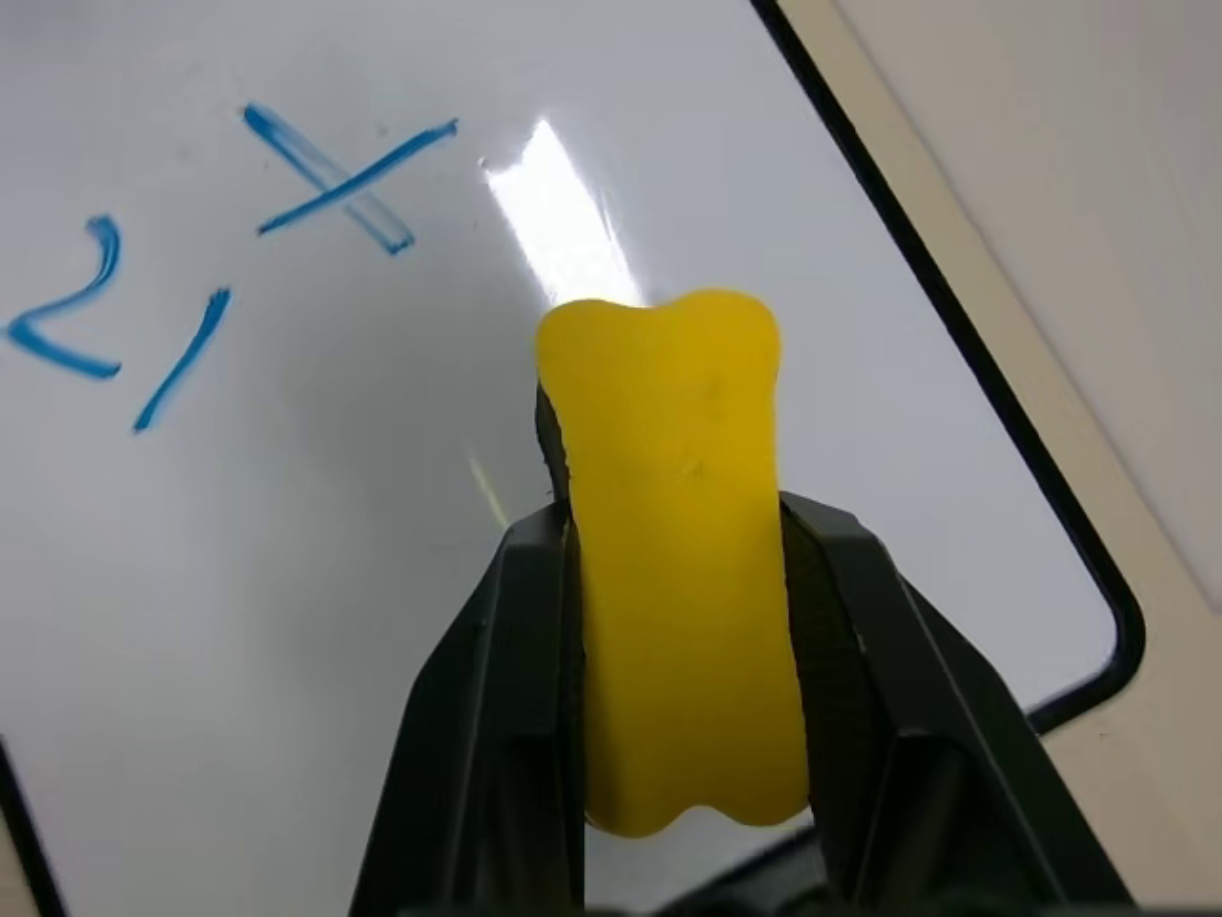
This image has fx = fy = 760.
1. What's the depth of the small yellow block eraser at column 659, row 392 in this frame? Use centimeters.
The small yellow block eraser at column 659, row 392 sits about 9.1 cm away.
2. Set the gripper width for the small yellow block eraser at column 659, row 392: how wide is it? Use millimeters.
23 mm or so.
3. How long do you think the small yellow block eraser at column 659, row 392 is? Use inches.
That's around 2.3 in.
